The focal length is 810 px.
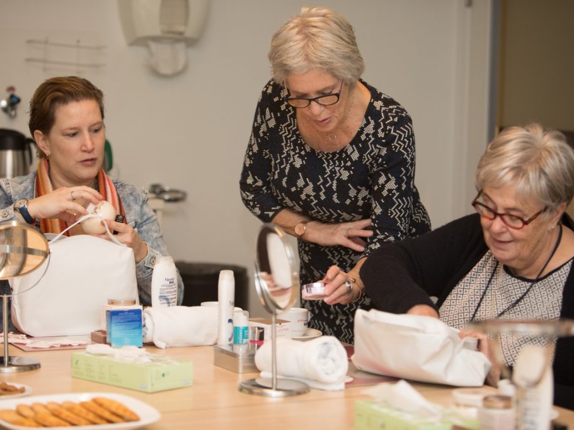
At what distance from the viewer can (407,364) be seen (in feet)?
4.91

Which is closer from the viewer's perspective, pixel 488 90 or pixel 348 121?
pixel 348 121

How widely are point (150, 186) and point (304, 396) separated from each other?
302cm

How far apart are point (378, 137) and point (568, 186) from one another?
70cm

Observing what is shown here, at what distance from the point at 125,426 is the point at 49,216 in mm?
1142

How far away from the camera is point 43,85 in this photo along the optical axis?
7.93 feet

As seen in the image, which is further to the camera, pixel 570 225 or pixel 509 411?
pixel 570 225

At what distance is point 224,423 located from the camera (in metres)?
1.27

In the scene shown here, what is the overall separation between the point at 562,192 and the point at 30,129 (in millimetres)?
1589

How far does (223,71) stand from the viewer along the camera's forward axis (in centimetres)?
445

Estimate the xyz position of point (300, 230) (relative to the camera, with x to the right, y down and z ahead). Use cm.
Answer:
(4, 4, 240)

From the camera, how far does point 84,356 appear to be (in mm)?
1547

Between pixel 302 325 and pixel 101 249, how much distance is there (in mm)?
565

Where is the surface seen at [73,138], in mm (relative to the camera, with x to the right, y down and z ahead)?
(-625, -225, 2367)

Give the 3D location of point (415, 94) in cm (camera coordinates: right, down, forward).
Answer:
(78, -73, 488)

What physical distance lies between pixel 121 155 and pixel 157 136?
0.22 m

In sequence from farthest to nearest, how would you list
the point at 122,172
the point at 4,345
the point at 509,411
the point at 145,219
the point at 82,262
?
1. the point at 122,172
2. the point at 145,219
3. the point at 82,262
4. the point at 4,345
5. the point at 509,411

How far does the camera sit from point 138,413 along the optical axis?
4.07 feet

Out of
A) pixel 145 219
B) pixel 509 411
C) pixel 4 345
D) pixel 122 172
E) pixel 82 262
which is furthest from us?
pixel 122 172

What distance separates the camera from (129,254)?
6.88 feet

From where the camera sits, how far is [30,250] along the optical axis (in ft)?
5.32

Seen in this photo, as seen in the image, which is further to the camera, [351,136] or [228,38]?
[228,38]

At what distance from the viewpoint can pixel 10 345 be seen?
189 cm
